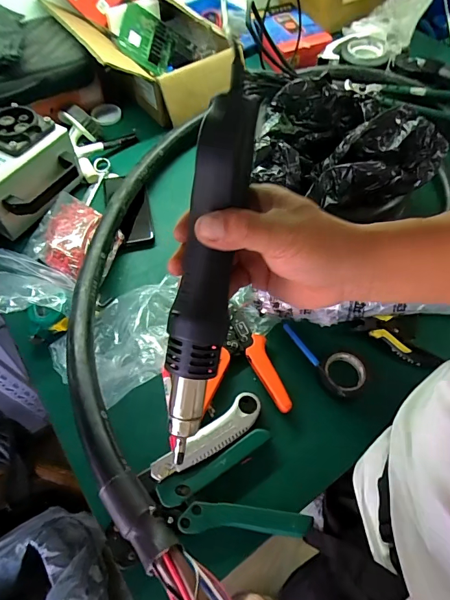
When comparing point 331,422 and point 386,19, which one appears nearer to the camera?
point 331,422

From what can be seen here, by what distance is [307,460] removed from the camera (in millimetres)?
473

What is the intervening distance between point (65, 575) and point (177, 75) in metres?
0.905

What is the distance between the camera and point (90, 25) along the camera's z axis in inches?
29.88

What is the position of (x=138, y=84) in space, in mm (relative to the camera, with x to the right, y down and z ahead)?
(-167, -416, 739)

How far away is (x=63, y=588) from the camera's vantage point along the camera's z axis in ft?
2.071

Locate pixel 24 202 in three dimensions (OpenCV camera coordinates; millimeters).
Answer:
(-298, -145, 569)

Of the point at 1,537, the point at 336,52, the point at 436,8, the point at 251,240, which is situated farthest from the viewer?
the point at 436,8

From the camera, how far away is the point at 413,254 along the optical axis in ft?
0.885

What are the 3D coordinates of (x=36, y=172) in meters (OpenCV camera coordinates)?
(-0.295, -0.200, 0.600)

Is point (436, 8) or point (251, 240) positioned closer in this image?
point (251, 240)

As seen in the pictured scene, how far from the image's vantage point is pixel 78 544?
69.7 cm

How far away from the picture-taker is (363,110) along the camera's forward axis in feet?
2.109

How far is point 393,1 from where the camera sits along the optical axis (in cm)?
91.5

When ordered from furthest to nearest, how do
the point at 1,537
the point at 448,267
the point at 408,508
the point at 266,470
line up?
the point at 1,537
the point at 266,470
the point at 408,508
the point at 448,267

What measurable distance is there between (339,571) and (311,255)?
15.81 inches

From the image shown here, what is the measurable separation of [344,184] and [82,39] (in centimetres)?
51.1

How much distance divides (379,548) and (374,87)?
789 millimetres

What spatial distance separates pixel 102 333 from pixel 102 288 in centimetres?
8.3

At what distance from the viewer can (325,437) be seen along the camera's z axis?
488mm

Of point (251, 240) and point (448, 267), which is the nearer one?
point (251, 240)

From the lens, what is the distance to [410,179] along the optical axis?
57.4 cm

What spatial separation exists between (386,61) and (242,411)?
84.8cm
